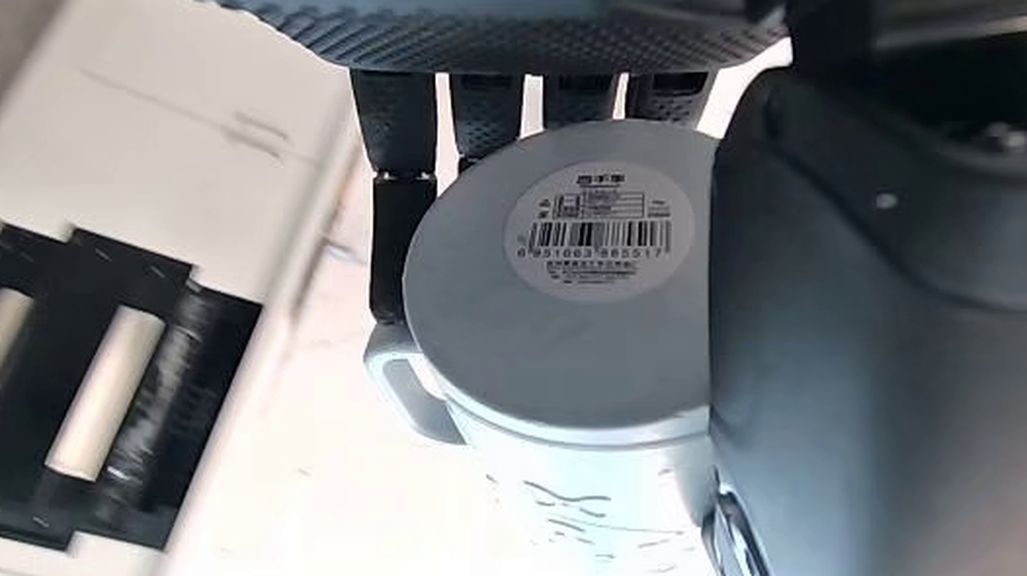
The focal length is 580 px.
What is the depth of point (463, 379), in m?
0.080
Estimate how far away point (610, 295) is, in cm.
8.2
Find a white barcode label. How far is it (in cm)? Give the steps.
Location: (600, 233)
Edges: (506, 231), (694, 231)
Span in pixels = 694 − 506 = 188 px
True span ≈ 2.9 cm
Distance from the camera = focal length × true span / span in pixels = 580 × 2.9 / 188 = 8.9 cm
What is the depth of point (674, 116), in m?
0.127
